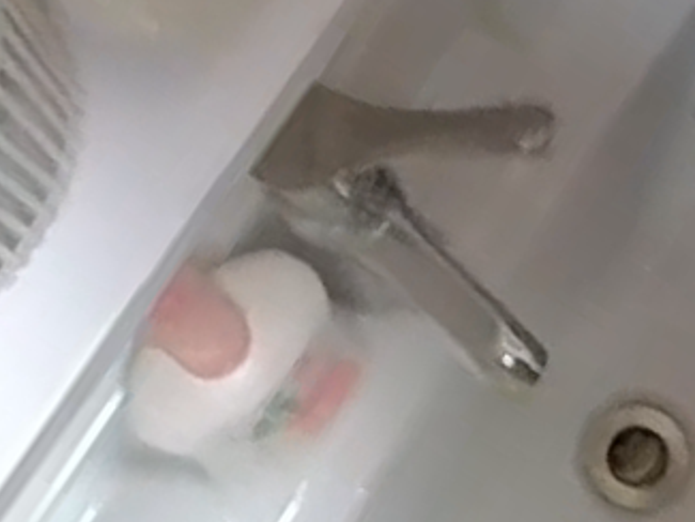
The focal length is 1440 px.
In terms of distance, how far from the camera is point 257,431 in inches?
24.84

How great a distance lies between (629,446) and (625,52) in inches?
8.85

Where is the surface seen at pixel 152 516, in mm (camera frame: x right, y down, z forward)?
(-90, 120, 692)

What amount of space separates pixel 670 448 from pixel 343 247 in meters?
0.321

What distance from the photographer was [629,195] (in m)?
0.811

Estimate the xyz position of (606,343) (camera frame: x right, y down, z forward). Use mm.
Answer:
(150, 48, 823)

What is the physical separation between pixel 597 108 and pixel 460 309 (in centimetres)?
26.8

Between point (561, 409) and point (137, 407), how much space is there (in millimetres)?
313

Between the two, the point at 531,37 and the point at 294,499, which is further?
the point at 531,37

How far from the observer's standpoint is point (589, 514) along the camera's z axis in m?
0.804

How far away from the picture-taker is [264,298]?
601 mm

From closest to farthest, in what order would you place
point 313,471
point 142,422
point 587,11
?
point 142,422 → point 313,471 → point 587,11

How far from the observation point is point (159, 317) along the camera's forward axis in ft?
1.765

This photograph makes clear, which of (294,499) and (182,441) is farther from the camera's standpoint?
(294,499)

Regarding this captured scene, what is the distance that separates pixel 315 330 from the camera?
60.5cm

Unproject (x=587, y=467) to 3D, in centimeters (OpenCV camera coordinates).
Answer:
(13.5, 11.7, 80.4)

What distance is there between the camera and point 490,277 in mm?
823

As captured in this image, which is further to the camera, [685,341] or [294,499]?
[685,341]

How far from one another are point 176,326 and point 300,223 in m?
0.068

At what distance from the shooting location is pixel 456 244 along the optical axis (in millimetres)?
822

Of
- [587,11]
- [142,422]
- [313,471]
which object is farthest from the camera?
[587,11]

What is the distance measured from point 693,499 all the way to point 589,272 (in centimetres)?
14.4

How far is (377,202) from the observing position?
58.3 centimetres
